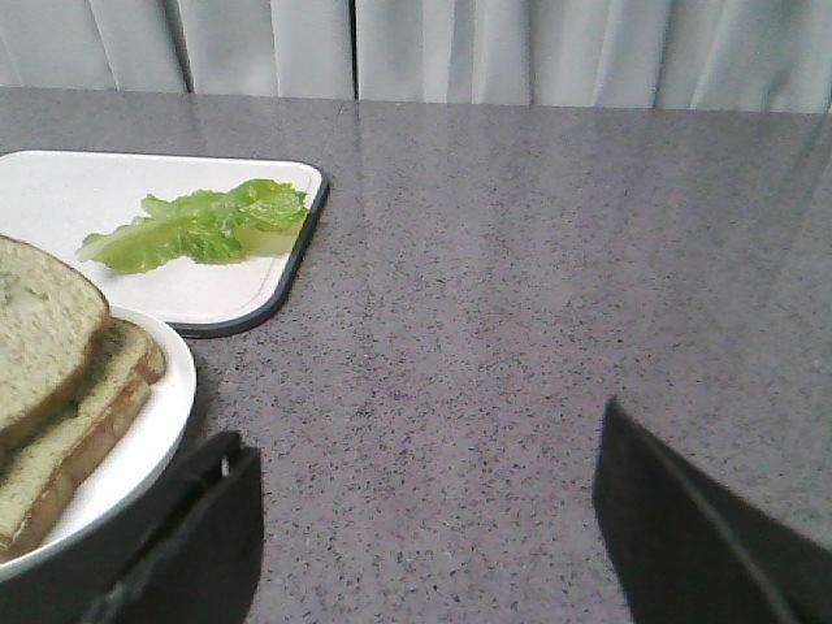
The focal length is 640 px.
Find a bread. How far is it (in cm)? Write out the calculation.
Location: (42, 475)
Endpoints: (44, 424), (97, 465)
Span in pixels = √((97 - 44)² + (465 - 424)²) = 67 px
Actual span ≈ 3.2 cm
Distance = focal length · actual span / span in pixels = 640 · 3.2 / 67 = 30.6 cm
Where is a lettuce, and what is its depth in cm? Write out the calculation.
Location: (206, 226)
Endpoints: (82, 245), (307, 211)
Span in pixels = √((307 - 82)² + (245 - 211)²) = 228 px
Actual span ≈ 15.4 cm
Distance = focal length · actual span / span in pixels = 640 · 15.4 / 228 = 43.2 cm
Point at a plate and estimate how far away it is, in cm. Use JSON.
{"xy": [137, 460], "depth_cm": 31.4}
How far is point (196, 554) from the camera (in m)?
0.089
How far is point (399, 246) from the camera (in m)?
0.494
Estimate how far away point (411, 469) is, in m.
0.322
